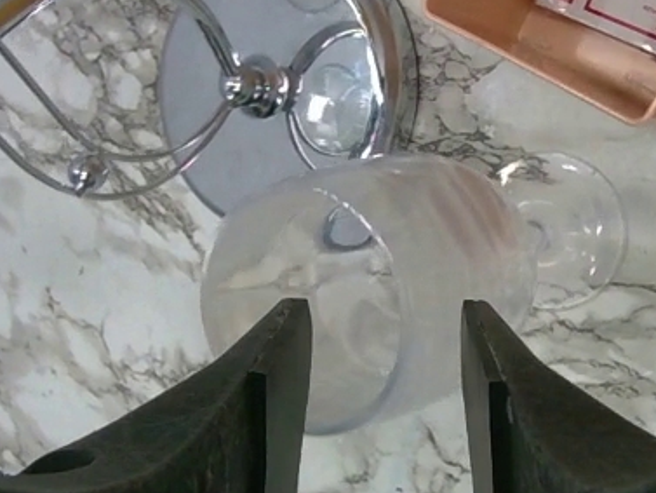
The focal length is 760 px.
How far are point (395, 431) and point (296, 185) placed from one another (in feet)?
0.741

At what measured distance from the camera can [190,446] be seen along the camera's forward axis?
81 mm

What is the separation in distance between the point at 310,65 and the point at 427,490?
0.688 feet

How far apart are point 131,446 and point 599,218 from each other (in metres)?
0.261

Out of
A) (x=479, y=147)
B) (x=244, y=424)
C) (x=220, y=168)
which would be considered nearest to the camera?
(x=244, y=424)

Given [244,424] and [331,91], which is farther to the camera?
[331,91]

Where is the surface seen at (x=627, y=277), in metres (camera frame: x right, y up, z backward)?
(0.123, -0.013, -0.300)

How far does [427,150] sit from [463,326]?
219mm

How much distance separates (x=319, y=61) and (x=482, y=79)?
0.249ft

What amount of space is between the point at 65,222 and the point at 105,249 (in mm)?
38

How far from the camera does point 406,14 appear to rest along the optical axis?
0.343m

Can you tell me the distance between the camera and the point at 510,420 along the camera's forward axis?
87 millimetres

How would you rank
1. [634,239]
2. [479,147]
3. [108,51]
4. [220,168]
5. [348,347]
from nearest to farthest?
[348,347]
[634,239]
[479,147]
[220,168]
[108,51]

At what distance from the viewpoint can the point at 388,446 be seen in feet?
1.231

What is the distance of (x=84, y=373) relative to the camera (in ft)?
1.629

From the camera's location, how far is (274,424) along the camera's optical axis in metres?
0.106

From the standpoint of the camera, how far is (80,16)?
462 mm

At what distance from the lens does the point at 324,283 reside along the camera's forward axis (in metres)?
0.174

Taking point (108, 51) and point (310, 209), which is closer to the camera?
point (310, 209)

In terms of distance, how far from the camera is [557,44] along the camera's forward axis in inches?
11.75

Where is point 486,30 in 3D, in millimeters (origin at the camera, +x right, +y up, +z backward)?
(60, 82, -279)

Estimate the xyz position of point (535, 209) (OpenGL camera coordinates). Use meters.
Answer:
(0.090, 0.016, -0.319)

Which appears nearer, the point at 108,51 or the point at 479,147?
the point at 479,147
